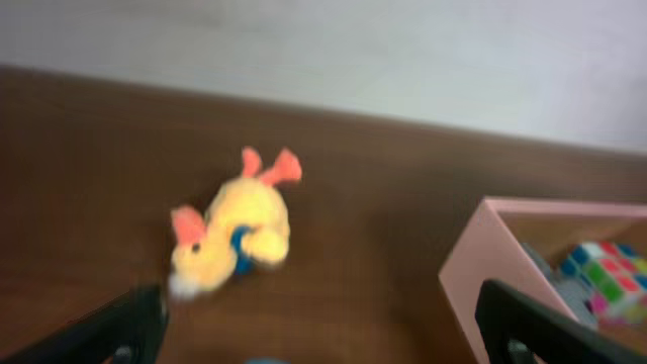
Question: Numbering them 1 and 2 from the left in this photo, which gets number 1, the colour cube near (603, 263) or the yellow plush toy?
(a) the yellow plush toy
(b) the colour cube
Answer: a

Question: Splitting the image down the middle and listing items per half, on which half's list, left or right, does the colour cube near (603, 263) appear?
(a) left
(b) right
Answer: b

Question: Which gripper side, right or left, should face away from the yellow plush toy for a sideways push, as the camera sees it?
(a) left
(b) right
Answer: b

